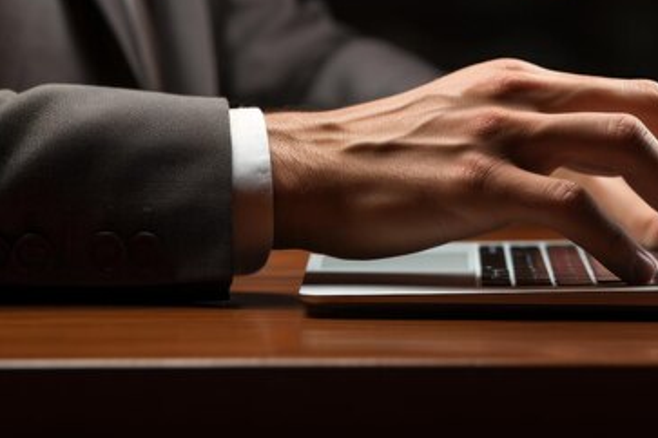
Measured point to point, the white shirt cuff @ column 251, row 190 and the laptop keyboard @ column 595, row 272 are 13.1cm apart.
